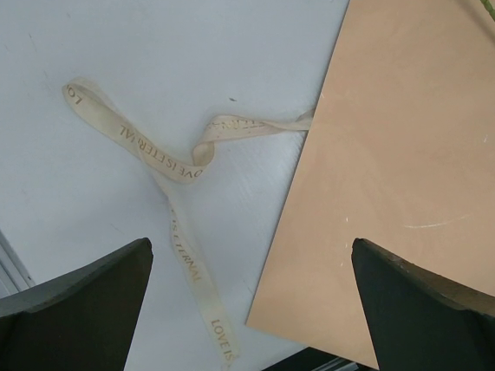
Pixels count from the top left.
1. What lateral correction lines the TCP up with the cream ribbon?
left by 170 millimeters
2. What's the camera depth reading for the cream ribbon?
333 millimeters
